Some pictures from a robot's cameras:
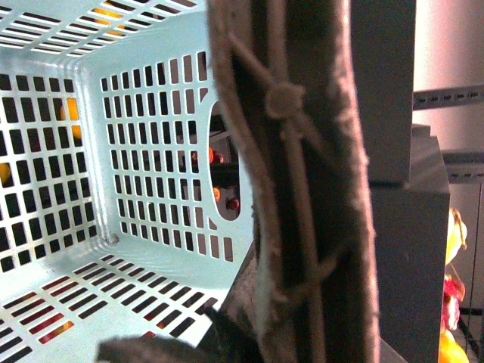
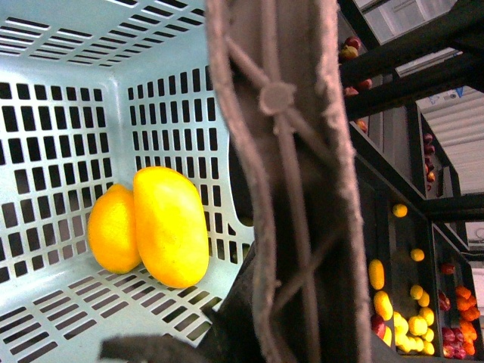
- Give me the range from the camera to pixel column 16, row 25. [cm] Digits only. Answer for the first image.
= 21.4
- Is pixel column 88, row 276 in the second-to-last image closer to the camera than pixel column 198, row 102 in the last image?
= No.
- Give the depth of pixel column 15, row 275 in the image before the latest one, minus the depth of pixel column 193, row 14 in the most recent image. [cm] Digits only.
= 7.6
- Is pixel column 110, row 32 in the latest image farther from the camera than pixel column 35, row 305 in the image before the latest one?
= No.
